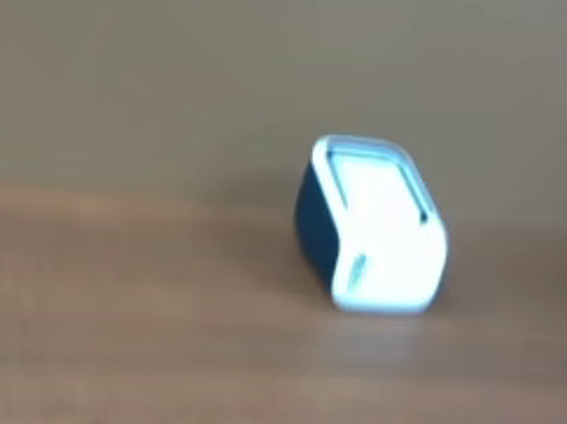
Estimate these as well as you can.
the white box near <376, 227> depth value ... 58.0 centimetres.
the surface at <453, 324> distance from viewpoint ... 60.9 centimetres.
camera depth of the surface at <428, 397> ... 51.6 centimetres.
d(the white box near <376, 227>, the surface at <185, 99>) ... 19.1 centimetres.
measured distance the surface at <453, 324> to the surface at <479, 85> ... 22.7 centimetres.
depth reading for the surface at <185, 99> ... 63.7 centimetres.
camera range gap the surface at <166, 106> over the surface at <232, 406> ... 18.4 centimetres.
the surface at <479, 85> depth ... 71.4 centimetres.
